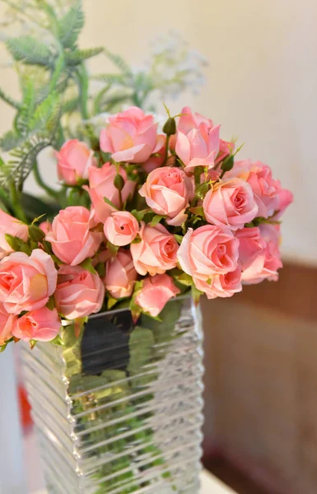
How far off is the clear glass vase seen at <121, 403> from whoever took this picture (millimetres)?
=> 509 millimetres
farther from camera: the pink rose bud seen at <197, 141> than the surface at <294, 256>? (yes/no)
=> No
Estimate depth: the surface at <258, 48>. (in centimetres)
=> 70.7 centimetres
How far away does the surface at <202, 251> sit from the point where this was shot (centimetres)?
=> 41.2 centimetres
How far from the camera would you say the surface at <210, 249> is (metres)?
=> 0.412 metres
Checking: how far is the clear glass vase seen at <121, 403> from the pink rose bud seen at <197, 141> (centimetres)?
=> 20.2 centimetres
